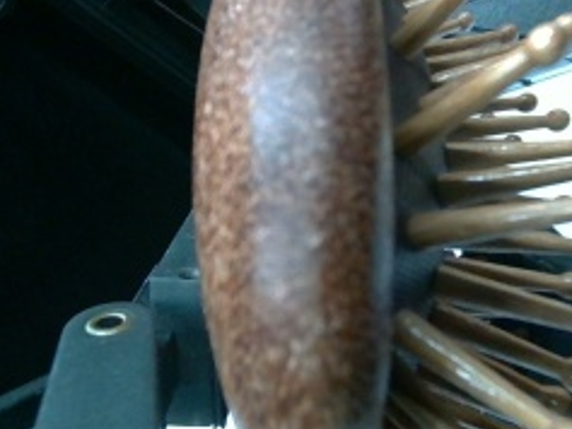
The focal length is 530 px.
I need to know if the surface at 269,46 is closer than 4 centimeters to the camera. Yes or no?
No.
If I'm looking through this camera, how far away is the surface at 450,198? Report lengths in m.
About 0.075 meters.
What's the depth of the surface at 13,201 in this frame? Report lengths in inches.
About 49.3 inches.
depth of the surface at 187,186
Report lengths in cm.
About 167.6 centimeters.
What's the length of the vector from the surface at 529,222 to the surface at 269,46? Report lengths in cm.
About 3.7 centimeters.
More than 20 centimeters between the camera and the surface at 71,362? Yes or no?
No.
